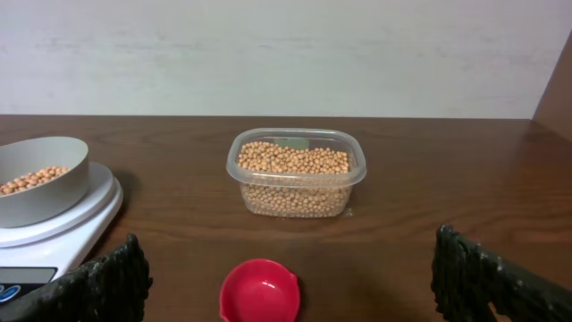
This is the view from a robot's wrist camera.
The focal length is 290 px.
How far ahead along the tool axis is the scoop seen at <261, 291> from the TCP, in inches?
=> 4.4 inches forward.
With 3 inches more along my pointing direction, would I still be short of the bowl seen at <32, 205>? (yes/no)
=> Yes
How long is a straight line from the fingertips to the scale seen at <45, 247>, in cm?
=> About 30.4 centimeters.
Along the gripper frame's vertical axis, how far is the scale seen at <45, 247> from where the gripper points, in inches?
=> You'd move 4.9 inches down.
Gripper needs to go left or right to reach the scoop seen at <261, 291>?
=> Hmm, left.
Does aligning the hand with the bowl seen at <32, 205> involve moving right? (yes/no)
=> No
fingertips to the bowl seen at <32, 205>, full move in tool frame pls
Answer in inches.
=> Measured from the fingertips in the end effector's frame, the bowl seen at <32, 205> lies 9.2 inches left, 3.1 inches down and 6.0 inches forward.
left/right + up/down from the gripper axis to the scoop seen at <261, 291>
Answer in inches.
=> It's 0.8 inches left and 5.5 inches down in the gripper's frame.
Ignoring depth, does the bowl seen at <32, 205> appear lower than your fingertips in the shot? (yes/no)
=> No.
